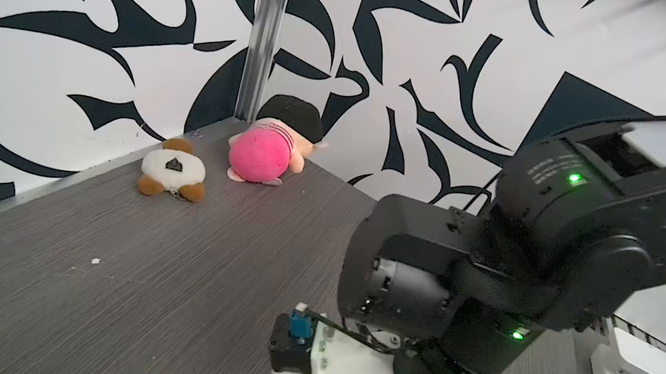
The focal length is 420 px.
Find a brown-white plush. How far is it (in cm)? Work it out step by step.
Pixel: (171, 167)
Opposite edges: (142, 163), (204, 172)
Apparent size = sqrt((204 - 142)**2 + (172 - 163)**2) = 63 px
Actual size ~ 7.7 cm
Depth = focal length * actual size / apparent size = 420 * 7.7 / 63 = 51.3 cm
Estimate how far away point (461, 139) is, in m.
0.70
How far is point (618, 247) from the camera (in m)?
0.18
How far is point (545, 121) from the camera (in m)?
0.65
